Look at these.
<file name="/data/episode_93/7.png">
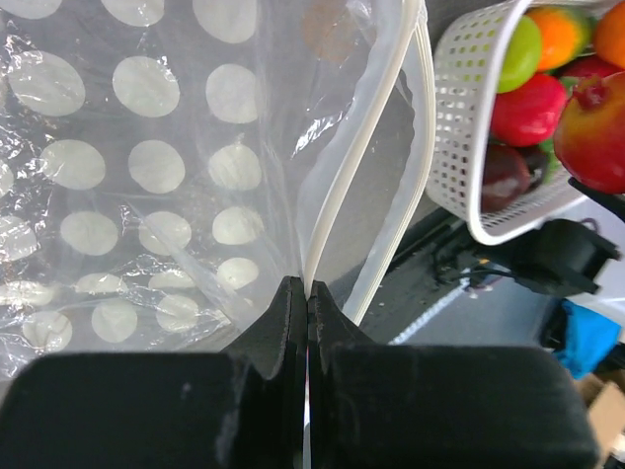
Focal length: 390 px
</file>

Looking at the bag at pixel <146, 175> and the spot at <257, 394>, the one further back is the bag at pixel <146, 175>.
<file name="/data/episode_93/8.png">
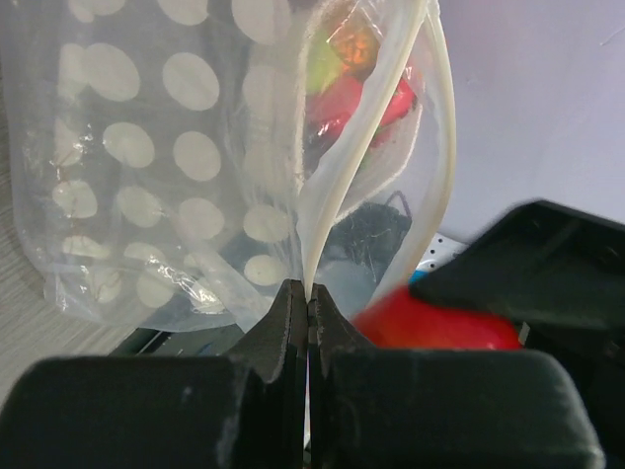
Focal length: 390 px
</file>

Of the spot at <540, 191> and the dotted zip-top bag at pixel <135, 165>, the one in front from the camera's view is the dotted zip-top bag at pixel <135, 165>.
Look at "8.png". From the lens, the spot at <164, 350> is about 15.9 inches away.
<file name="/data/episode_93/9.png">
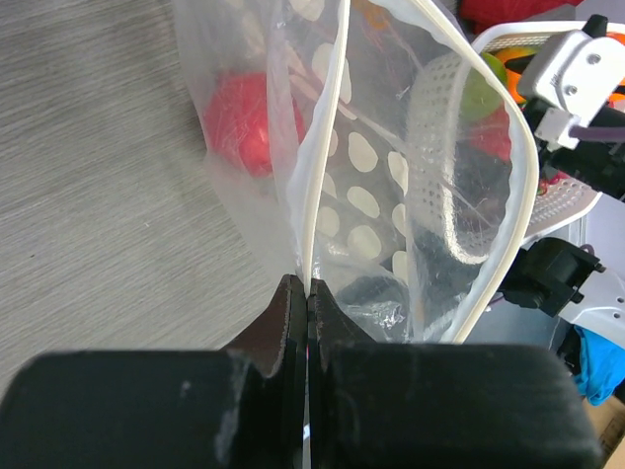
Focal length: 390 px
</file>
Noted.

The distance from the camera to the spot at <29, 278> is 11.1 inches.
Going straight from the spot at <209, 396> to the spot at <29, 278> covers 12.7 inches.
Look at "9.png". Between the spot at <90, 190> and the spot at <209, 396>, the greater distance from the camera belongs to the spot at <90, 190>.
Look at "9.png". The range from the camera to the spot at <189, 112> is 12.1 inches.
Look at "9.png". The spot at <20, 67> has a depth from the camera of 9.7 inches.
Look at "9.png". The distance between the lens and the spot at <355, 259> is 7.7 inches.
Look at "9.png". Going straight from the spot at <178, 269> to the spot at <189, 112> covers 5.3 inches.
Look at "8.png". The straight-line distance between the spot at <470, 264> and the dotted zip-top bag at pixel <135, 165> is 9.6 inches.
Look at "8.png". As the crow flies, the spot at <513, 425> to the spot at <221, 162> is 11.7 inches.
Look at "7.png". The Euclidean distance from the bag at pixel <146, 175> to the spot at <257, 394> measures 9.8 inches.
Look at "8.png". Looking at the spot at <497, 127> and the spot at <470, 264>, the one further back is the spot at <497, 127>.
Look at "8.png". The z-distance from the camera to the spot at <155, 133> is 11.1 inches.
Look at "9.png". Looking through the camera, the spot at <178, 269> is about 13.4 inches away.
